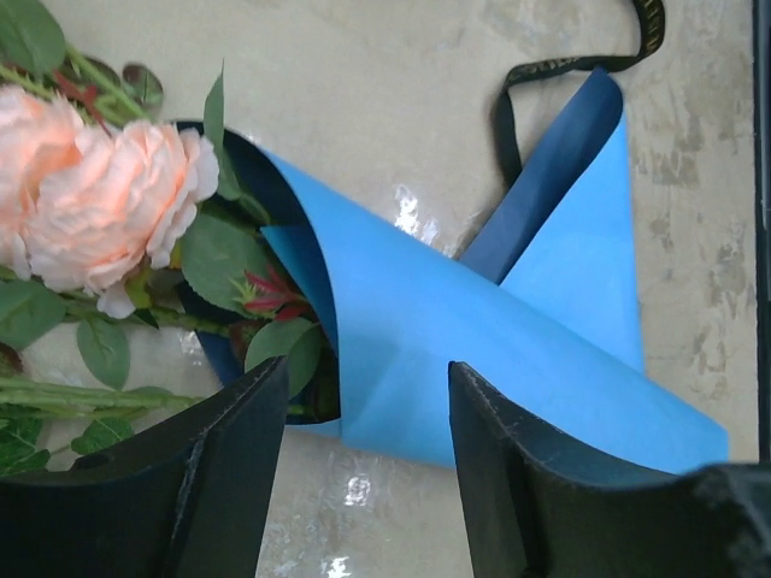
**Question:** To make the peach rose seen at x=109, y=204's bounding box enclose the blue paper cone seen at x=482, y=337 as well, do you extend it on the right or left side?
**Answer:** right

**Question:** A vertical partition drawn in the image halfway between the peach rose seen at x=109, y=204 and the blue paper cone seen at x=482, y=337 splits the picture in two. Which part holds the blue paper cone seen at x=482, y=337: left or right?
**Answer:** right

